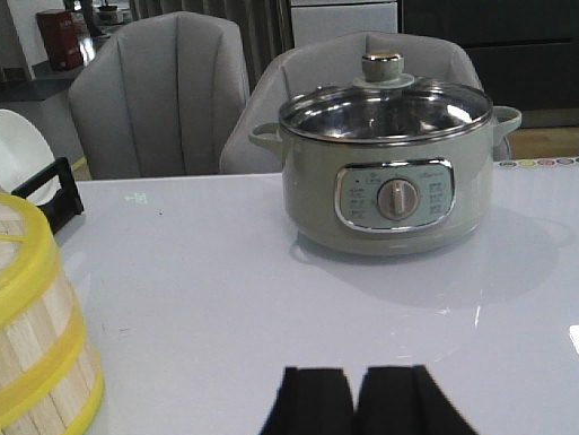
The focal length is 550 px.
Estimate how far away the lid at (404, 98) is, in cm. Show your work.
Actual size ≈ 22.0 cm
Endpoints: (298, 98), (488, 98)
Size in the image = 488 - 298 = 190 px
Depth = focal length · actual size / size in the image = 550 · 22.0 / 190 = 63.7 cm
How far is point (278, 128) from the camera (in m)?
0.64
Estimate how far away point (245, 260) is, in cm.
63.6
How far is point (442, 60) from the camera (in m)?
0.96
